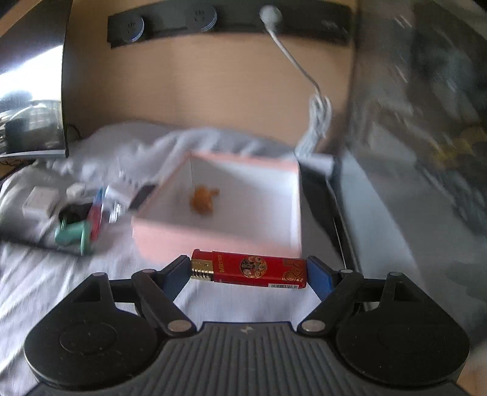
- A time-of-flight sensor at the camera times light round trips. Which gives the longer round trip: the black socket strip or the red lighter?
- The black socket strip.
- Suppose a sound pulse were emitted from the camera. Which would it hit later, the black socket strip or the red lighter?
- The black socket strip.
- Using top-left origin pixel coordinates, which of the red lighter or the black socket strip has the minimum vertical coordinate?
- The black socket strip.
